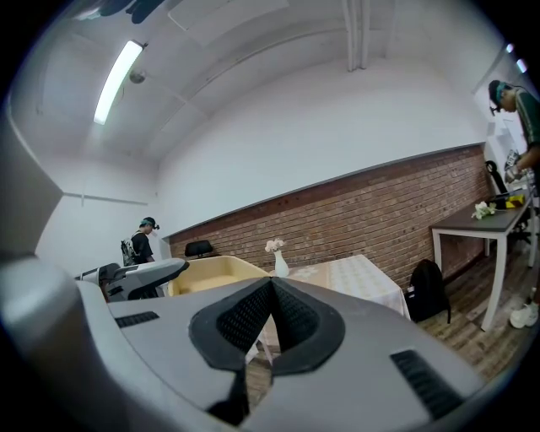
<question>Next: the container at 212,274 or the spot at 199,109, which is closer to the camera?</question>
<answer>the container at 212,274</answer>
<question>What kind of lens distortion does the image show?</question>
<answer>Wide-angle fisheye distortion</answer>
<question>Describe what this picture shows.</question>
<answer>A fisheye view from a gripper shows a room with a part-brick, part-white wall, tables, a vase of flowers, a yellowish bin and two people wearing headgear.</answer>
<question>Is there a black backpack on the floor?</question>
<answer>Yes, against the brick wall</answer>
